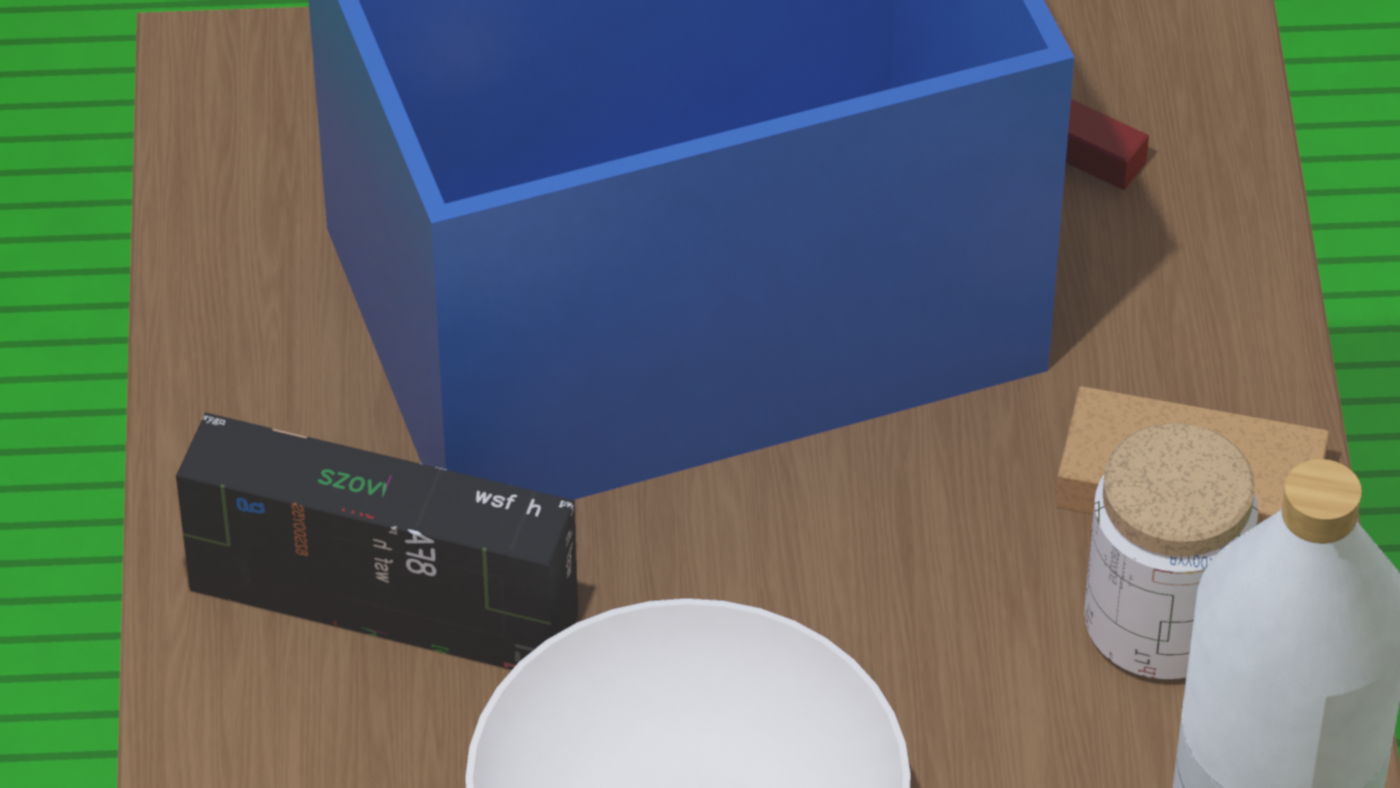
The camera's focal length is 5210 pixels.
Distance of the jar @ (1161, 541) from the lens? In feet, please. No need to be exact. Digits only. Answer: 8
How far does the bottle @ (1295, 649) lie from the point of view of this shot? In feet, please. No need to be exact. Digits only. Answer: 7
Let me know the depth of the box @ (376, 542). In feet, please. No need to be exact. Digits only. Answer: 8
